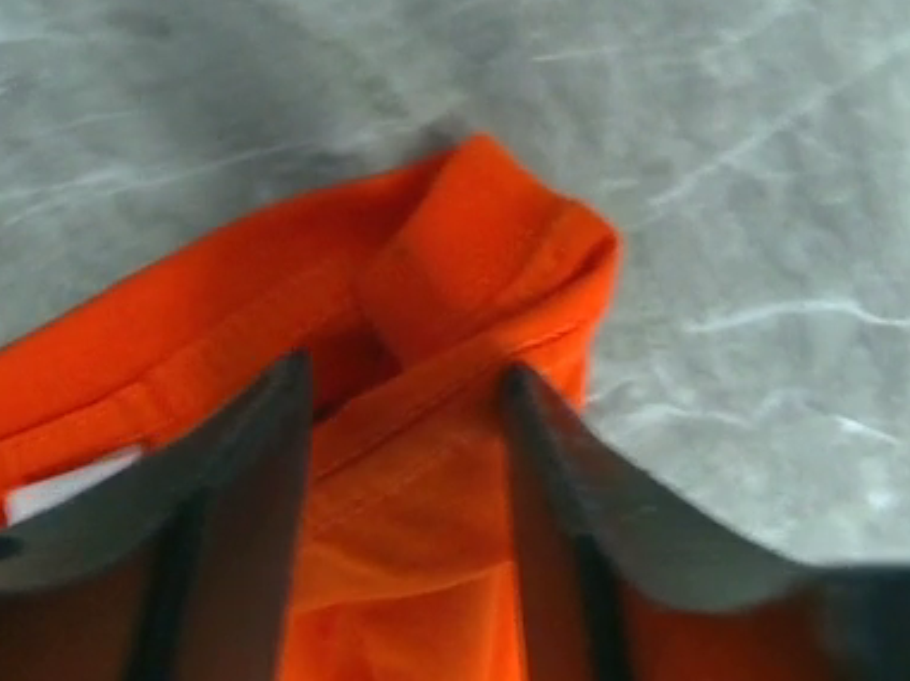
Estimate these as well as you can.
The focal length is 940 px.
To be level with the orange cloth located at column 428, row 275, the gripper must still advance 21 millimeters.
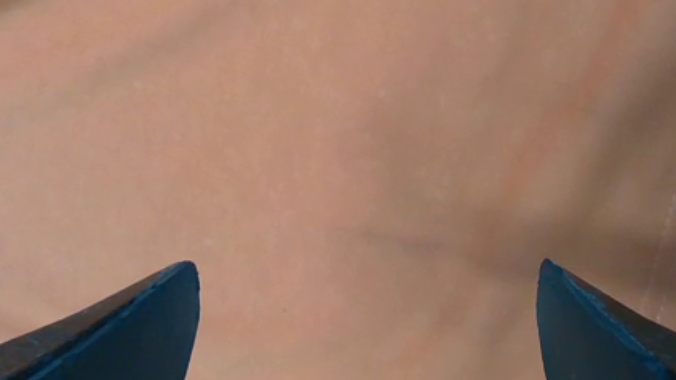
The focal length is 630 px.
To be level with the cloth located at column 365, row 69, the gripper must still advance 84 millimeters.
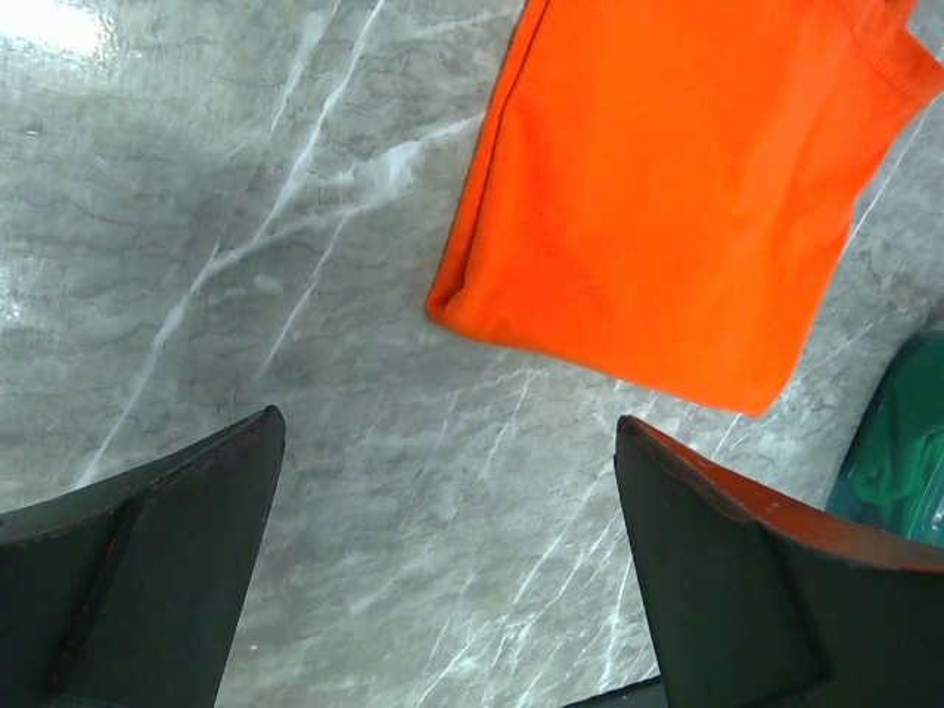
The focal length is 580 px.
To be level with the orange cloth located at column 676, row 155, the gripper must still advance 127 millimeters.
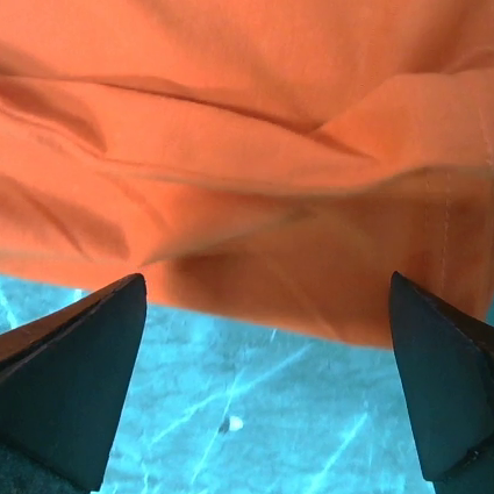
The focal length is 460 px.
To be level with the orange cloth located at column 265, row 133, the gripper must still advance 32 millimeters.
